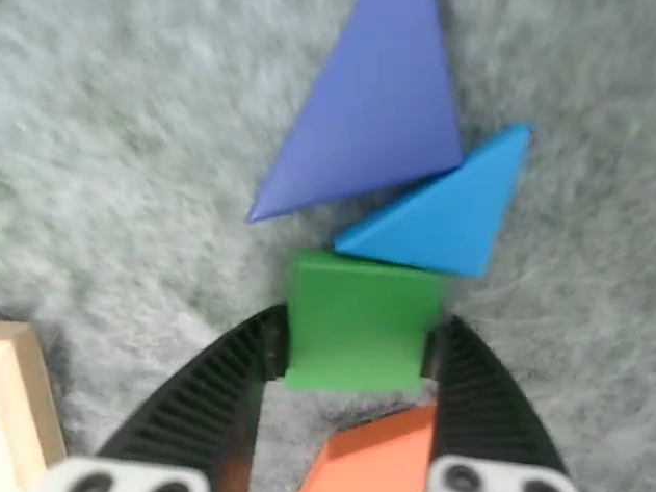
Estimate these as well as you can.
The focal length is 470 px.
<question>Estimate the camera's range to the light blue triangle at (446, 211).</question>
<answer>10 cm</answer>
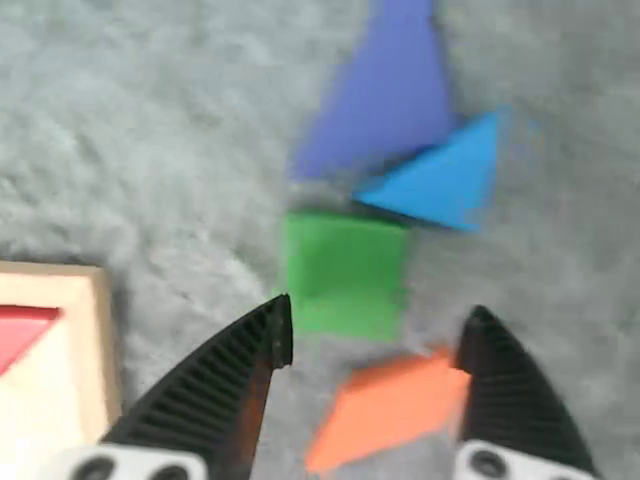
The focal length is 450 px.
<question>Estimate the camera's range to the orange parallelogram at (385, 405).</question>
<answer>14 cm</answer>
